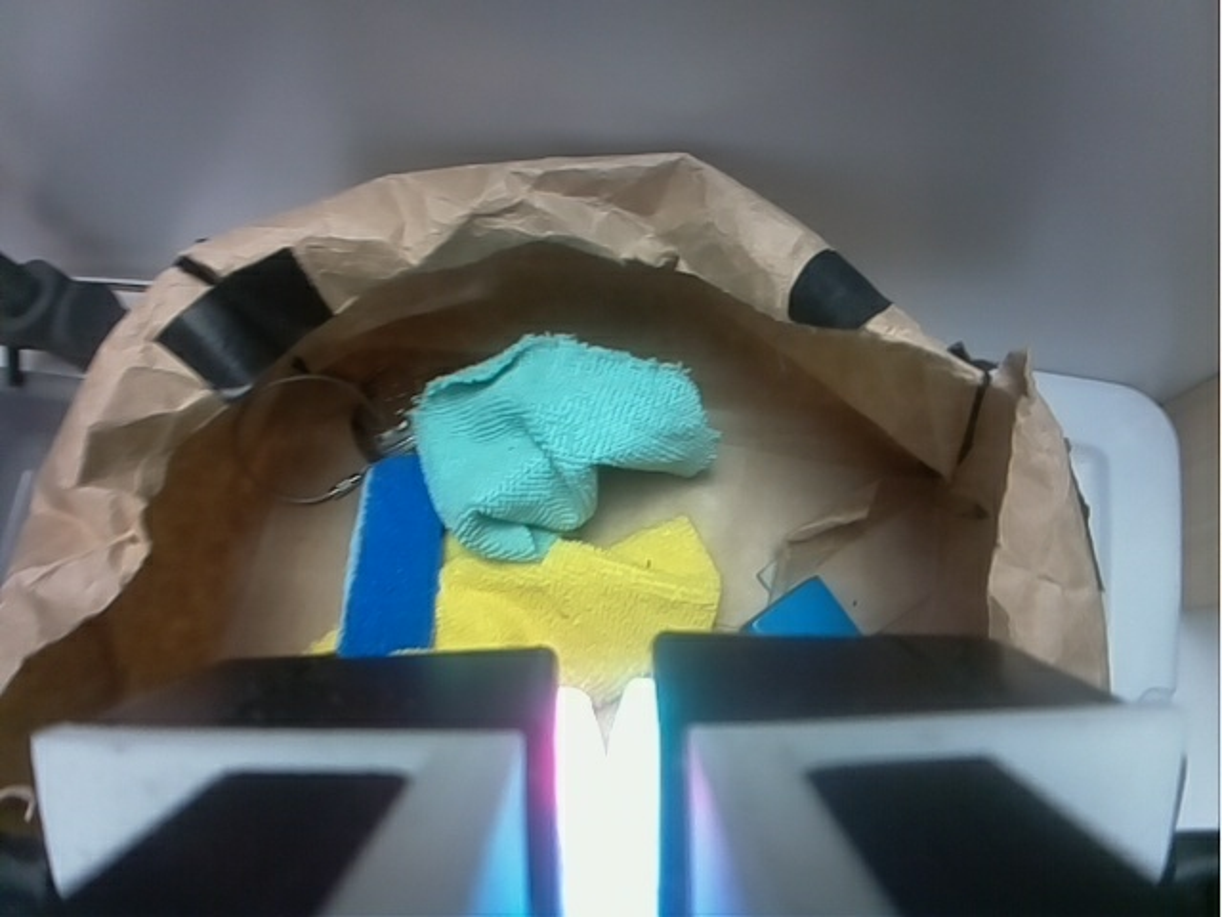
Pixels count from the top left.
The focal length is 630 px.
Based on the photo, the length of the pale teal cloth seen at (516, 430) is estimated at 9 centimeters.
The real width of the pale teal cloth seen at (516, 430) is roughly 6 centimeters.
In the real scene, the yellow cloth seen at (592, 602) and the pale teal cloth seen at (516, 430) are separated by 6 centimeters, point to point.
